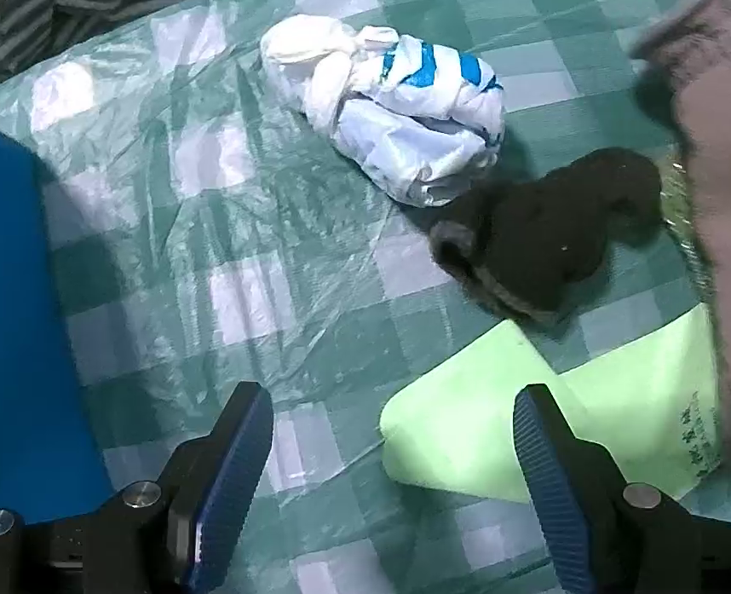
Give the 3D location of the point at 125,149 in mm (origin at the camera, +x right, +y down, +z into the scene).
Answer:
(-103, -61, 200)

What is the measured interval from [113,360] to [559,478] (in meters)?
0.175

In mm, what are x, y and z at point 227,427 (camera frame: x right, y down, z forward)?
(-28, 27, 102)

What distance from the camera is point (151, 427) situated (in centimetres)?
19.3

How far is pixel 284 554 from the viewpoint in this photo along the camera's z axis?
18.9 cm

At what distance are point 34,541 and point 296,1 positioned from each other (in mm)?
217

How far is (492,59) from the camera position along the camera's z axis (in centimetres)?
20.0

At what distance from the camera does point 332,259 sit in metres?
0.196

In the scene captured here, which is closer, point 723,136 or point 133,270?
point 723,136

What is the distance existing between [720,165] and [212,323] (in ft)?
0.641

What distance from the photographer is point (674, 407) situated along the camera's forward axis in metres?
0.186

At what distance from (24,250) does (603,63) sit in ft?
0.853

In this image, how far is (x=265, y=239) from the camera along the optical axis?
0.644ft

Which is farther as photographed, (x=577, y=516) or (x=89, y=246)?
(x=89, y=246)

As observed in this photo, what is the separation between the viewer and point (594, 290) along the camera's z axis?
19.3cm

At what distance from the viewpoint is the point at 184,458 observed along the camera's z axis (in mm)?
92

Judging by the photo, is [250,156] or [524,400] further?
[250,156]

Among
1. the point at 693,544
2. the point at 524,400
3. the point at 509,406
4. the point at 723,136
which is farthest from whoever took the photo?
the point at 509,406

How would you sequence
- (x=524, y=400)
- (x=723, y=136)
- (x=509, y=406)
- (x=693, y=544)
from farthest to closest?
(x=509, y=406) → (x=723, y=136) → (x=524, y=400) → (x=693, y=544)

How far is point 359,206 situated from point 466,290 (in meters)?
0.051

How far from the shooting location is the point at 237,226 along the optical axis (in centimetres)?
19.7

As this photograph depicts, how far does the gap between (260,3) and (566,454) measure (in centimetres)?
21.2

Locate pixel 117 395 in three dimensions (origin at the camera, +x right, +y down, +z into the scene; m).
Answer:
(-0.101, 0.041, 0.194)
